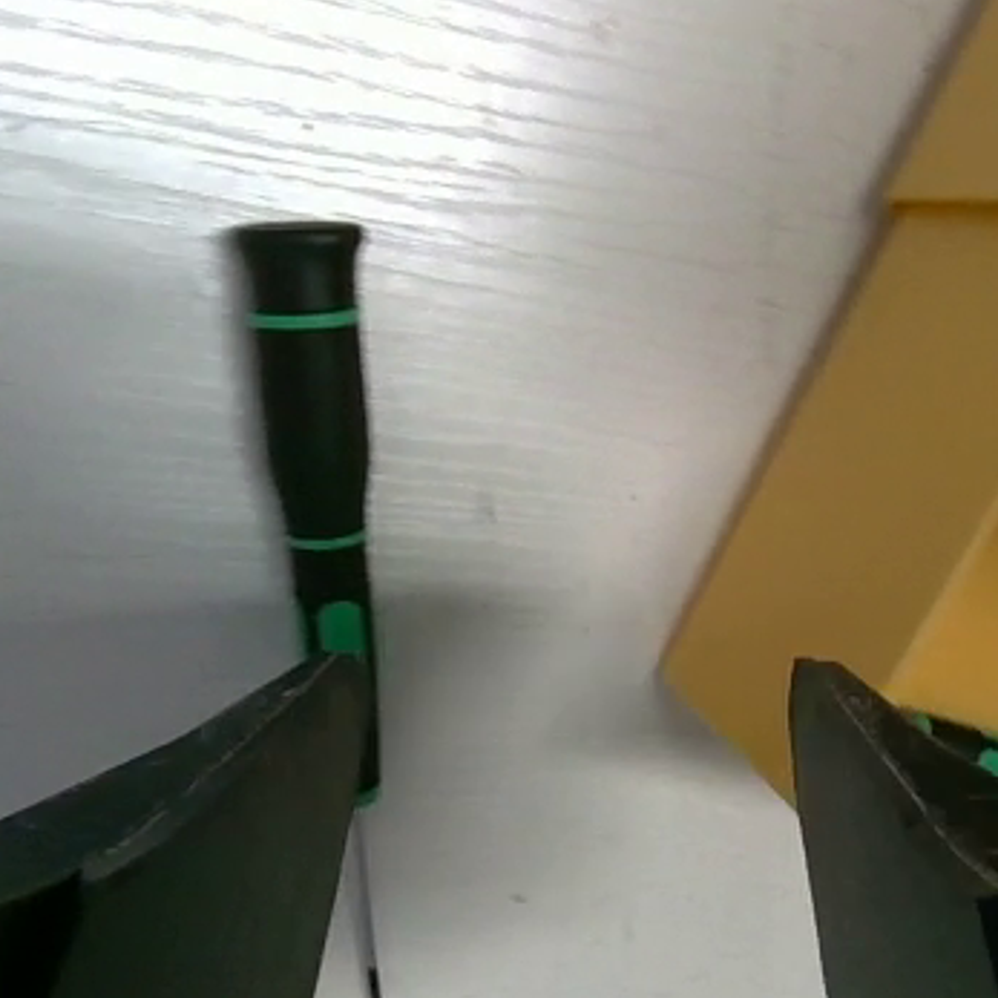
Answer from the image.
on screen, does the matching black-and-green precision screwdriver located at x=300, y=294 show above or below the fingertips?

above

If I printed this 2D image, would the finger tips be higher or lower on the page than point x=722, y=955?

higher

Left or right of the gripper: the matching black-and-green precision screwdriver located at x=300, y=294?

left

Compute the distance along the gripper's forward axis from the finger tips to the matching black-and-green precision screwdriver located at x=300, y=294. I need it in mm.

51

